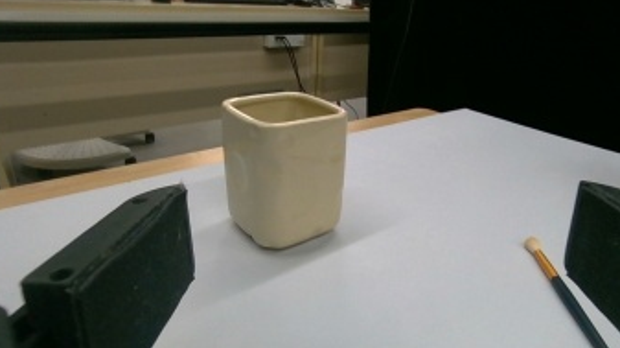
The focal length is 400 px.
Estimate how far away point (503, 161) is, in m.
0.53
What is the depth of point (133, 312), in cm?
7.0
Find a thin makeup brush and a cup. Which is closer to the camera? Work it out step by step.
Thin makeup brush: pixel (532, 245), depth ≈ 33.9 cm
Cup: pixel (284, 126), depth ≈ 27.6 cm
Comparison: 27.6 < 33.9
Answer: cup
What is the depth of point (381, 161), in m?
0.51
